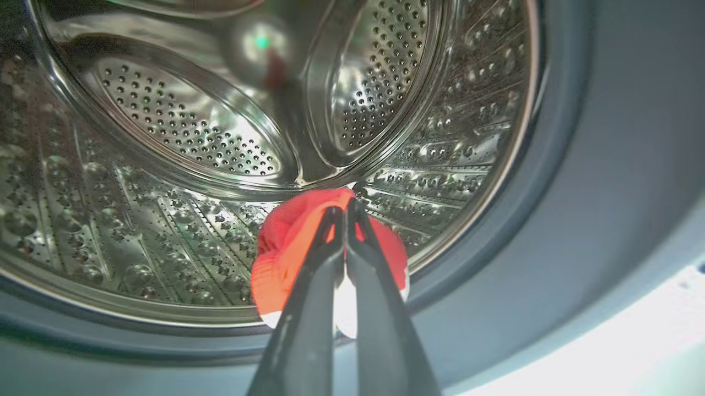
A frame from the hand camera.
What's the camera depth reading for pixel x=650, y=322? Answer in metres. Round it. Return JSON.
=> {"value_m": 0.14}
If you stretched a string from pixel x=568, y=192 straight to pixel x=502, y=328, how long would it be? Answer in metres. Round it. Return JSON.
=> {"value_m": 0.09}
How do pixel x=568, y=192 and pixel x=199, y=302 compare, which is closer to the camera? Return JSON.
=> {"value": "pixel x=568, y=192"}
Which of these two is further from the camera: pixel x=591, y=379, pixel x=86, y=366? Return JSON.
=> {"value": "pixel x=591, y=379"}
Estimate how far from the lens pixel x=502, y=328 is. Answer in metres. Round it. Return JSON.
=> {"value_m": 0.17}
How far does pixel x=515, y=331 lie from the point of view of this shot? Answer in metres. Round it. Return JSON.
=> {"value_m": 0.16}
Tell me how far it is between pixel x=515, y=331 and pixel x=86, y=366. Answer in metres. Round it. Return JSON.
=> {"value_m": 0.26}
